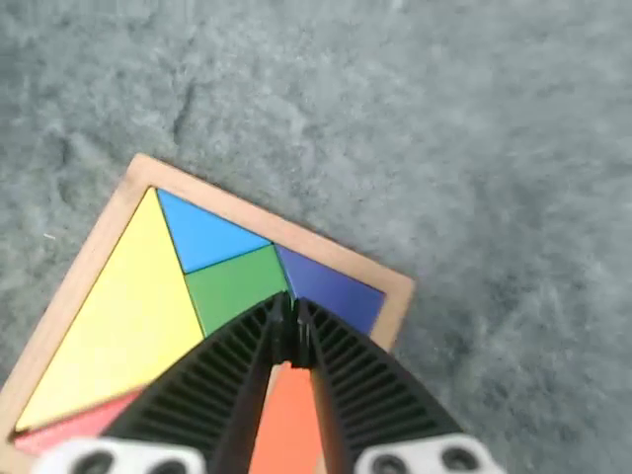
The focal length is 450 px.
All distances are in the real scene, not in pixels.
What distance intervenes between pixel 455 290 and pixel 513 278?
0.027m

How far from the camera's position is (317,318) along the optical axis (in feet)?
0.385

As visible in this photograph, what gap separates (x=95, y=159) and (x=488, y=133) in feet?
0.553

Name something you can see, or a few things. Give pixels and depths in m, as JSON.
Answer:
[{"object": "big yellow triangle", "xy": [123, 316], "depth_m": 0.168}, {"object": "light blue triangle", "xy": [202, 236], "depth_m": 0.176}, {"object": "green square", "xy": [232, 286], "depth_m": 0.174}]

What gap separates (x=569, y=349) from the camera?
0.192m

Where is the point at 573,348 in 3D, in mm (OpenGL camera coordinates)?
(112, -50, -193)

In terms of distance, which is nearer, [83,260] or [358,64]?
[83,260]

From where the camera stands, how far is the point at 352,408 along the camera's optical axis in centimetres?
8.6

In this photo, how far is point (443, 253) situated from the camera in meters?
0.193

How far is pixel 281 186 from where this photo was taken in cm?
18.9

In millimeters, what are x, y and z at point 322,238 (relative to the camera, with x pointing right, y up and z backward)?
(4, -3, -181)

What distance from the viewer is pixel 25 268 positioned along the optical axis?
172mm

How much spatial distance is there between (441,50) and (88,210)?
168 millimetres

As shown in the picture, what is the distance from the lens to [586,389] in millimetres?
191

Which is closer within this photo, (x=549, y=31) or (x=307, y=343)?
(x=307, y=343)

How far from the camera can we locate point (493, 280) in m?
0.193

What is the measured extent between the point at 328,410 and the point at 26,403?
0.424 feet

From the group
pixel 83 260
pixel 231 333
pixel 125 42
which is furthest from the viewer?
pixel 125 42
